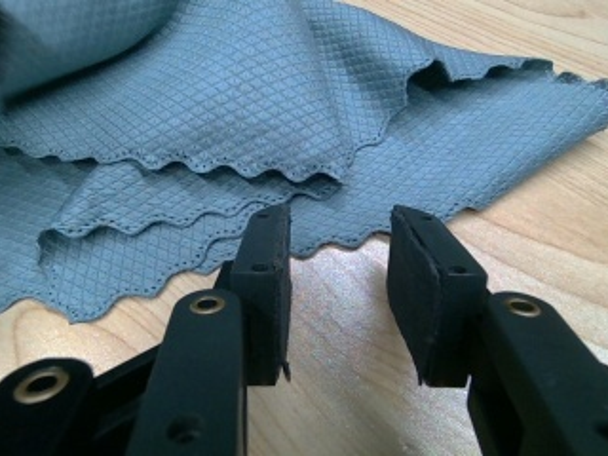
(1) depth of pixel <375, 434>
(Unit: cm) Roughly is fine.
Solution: 9
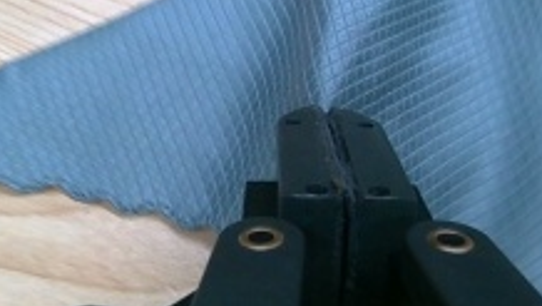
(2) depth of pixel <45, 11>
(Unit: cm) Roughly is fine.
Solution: 16
